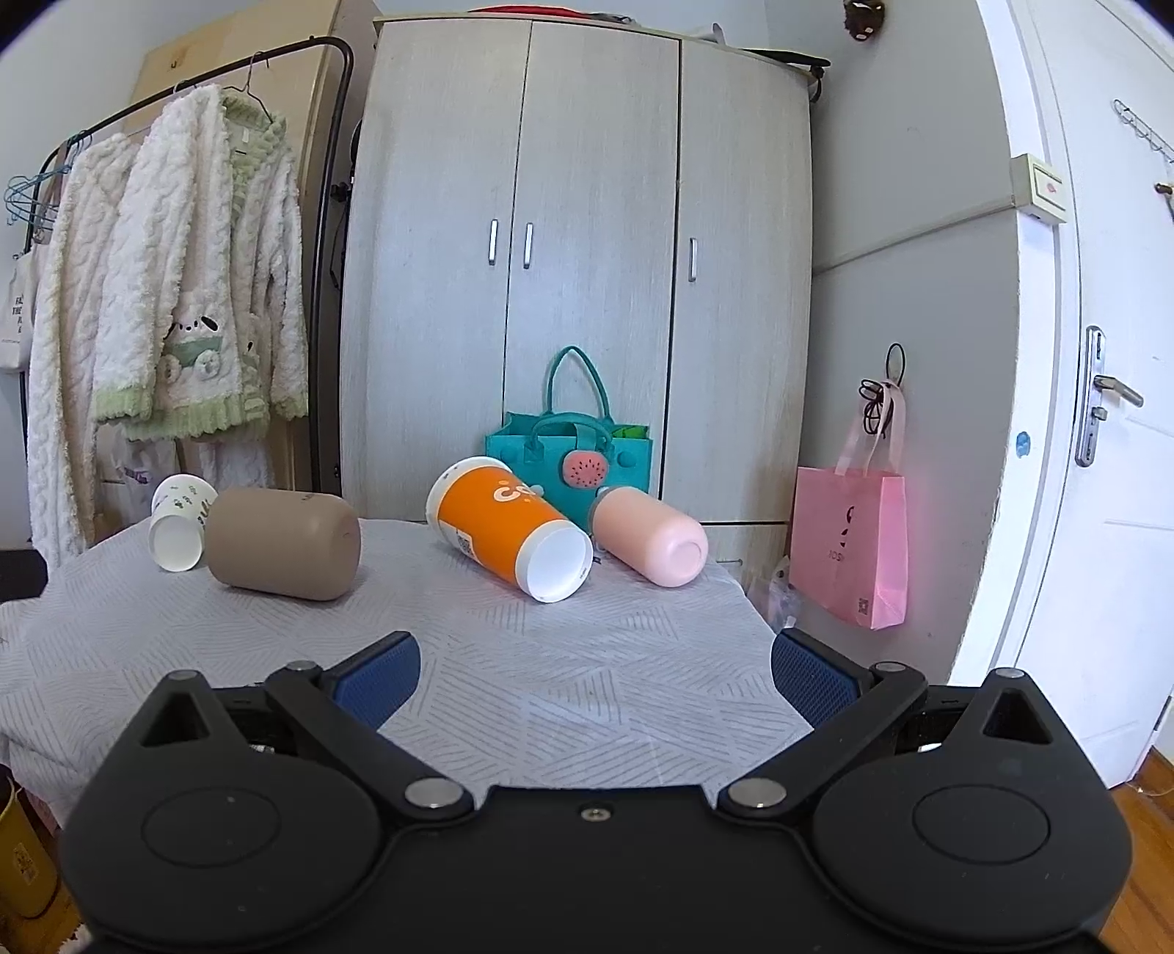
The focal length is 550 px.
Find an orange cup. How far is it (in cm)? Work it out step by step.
Pixel: (511, 540)
Edges: (481, 566), (540, 495)
Apparent span = √((540 - 481)² + (566 - 495)²) = 92 px
True span ≈ 7.0 cm
Depth = focal length · true span / apparent span = 550 · 7.0 / 92 = 41.8 cm
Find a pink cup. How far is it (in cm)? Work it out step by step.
Pixel: (650, 536)
Edges: (630, 567), (664, 503)
Apparent span = √((664 - 630)² + (567 - 503)²) = 72 px
True span ≈ 5.9 cm
Depth = focal length · true span / apparent span = 550 · 5.9 / 72 = 45.1 cm
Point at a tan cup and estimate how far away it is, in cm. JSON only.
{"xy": [283, 544], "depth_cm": 32.5}
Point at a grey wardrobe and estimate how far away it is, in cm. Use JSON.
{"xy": [580, 257], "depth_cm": 106.4}
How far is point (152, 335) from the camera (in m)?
0.579
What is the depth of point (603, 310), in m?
1.103
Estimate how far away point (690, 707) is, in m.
0.277
